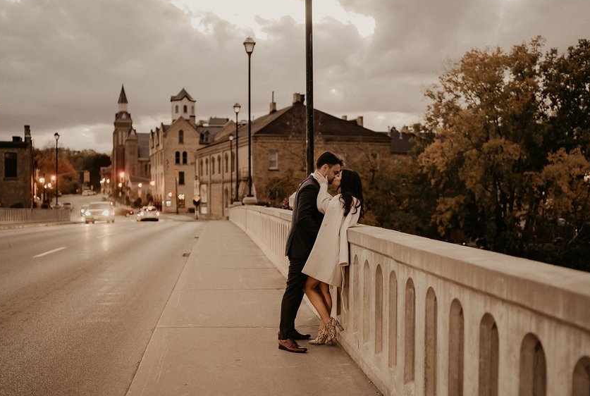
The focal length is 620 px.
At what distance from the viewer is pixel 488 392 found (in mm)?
3008

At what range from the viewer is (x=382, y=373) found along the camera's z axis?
460 cm

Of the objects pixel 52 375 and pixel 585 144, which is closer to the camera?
pixel 52 375

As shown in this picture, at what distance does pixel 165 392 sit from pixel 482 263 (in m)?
2.74

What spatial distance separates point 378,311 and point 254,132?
200 feet

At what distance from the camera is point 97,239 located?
2230 cm

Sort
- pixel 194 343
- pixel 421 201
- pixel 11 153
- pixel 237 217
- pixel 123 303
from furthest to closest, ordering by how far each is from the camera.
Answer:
pixel 11 153 → pixel 421 201 → pixel 237 217 → pixel 123 303 → pixel 194 343

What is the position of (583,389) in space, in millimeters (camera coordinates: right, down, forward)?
(1074, 713, 2265)

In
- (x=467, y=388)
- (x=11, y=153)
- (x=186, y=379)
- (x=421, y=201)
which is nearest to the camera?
(x=467, y=388)

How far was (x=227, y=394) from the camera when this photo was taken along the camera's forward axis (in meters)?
4.58

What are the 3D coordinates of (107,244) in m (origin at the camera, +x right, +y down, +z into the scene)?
(-6.01, 1.51, 19.91)

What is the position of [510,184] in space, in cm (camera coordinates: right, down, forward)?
(1376, -88, 3904)

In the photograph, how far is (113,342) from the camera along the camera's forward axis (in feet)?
21.2

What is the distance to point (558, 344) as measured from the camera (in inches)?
92.2

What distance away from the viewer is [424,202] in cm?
4628

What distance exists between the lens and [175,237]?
982 inches

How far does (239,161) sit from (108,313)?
60.7 m

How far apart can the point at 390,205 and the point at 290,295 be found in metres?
39.6

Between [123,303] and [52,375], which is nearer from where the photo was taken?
[52,375]

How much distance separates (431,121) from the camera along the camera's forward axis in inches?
1699

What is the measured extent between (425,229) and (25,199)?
3791cm

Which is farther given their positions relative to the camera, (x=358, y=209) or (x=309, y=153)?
(x=309, y=153)

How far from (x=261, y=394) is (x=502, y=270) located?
2462 millimetres
